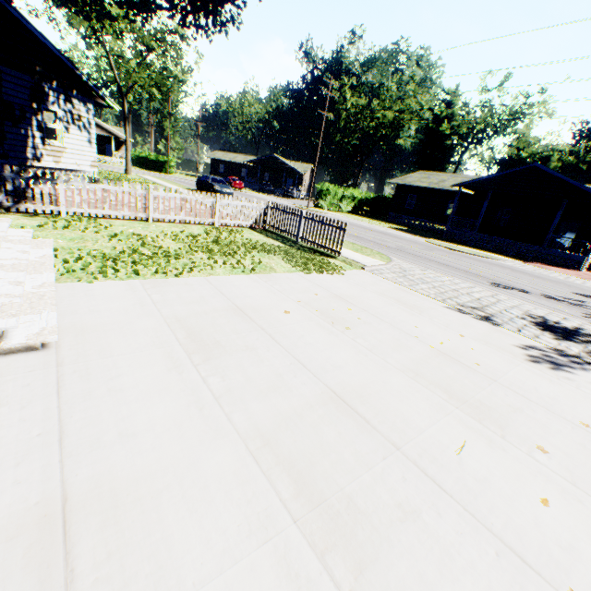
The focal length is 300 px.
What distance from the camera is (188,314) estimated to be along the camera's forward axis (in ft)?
15.3

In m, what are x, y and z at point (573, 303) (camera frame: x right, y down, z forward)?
(9.80, 0.28, 10.40)

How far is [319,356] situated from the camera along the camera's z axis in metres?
4.15

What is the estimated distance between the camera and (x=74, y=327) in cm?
379

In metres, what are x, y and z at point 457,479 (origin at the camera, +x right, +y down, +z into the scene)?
(1.44, 1.64, 2.63)

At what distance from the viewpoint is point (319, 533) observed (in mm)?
2021

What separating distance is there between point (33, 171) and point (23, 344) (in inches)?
326

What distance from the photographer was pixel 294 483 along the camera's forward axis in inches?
91.7

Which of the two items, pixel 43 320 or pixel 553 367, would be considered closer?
pixel 43 320

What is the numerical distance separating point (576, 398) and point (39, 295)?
25.4 feet

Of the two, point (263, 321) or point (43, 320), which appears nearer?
point (43, 320)

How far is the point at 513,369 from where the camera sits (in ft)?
15.8

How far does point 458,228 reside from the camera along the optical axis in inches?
1047

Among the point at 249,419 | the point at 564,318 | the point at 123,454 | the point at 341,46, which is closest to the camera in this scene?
the point at 123,454

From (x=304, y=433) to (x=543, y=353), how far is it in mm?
5516

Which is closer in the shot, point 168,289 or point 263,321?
point 263,321

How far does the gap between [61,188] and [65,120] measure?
8.60 metres

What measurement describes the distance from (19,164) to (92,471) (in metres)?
16.5

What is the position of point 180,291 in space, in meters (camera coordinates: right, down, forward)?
(-2.12, -0.08, 5.45)

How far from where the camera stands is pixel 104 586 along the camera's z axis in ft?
5.21

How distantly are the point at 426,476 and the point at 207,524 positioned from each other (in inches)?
72.8

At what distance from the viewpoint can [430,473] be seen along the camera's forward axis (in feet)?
8.67

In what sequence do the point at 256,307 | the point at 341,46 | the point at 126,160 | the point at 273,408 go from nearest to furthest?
the point at 273,408
the point at 256,307
the point at 126,160
the point at 341,46
